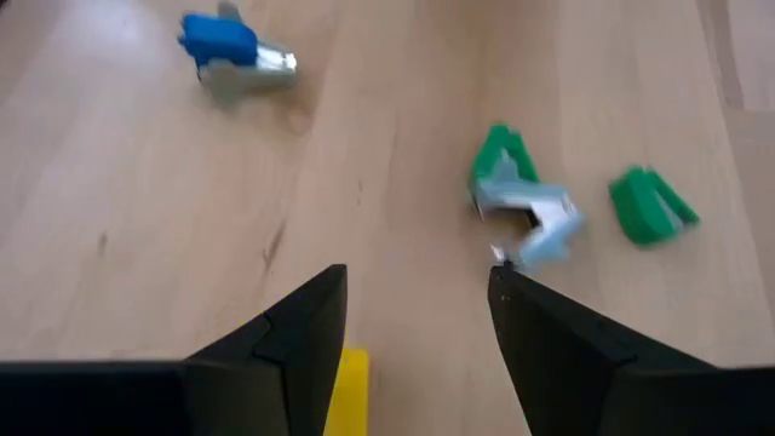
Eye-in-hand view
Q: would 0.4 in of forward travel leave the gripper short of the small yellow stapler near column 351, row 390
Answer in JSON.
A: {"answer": true}
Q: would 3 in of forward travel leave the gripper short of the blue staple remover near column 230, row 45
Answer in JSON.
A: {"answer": true}
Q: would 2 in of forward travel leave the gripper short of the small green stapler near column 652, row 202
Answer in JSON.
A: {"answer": true}
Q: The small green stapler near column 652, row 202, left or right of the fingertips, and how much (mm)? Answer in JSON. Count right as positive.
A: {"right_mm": 117}
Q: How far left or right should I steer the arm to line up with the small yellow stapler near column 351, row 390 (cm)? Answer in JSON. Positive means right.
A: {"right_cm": -2.4}
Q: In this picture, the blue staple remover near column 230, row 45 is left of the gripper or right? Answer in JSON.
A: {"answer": "left"}
